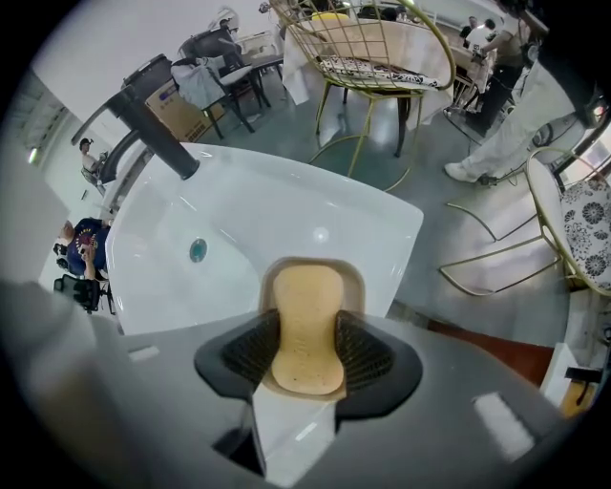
**Question:** Checking: how far is the surface at (215, 123) from the white sink located at (285, 200)? Tell me briefly.
**Answer:** Roughly 140.2 centimetres.

**Question:** What's the depth to the round drain located at (198, 249)? Tell me briefly.
**Answer:** About 29.6 centimetres from the camera.

**Question:** What's the depth to the surface at (364, 258)? Tell me briefly.
**Answer:** Roughly 12.2 centimetres.

**Question:** How much farther from the viewer is the surface at (244, 114) than the surface at (215, 123)? Tell me briefly.
**Answer:** by 22.1 centimetres

**Question:** camera to the white sink located at (285, 200) distance pls
Tell me briefly.
**Answer:** Roughly 15.0 centimetres.

**Question:** How much distance separates the camera from the surface at (299, 252)? Tell me briefly.
**Answer:** 13.7 centimetres from the camera.

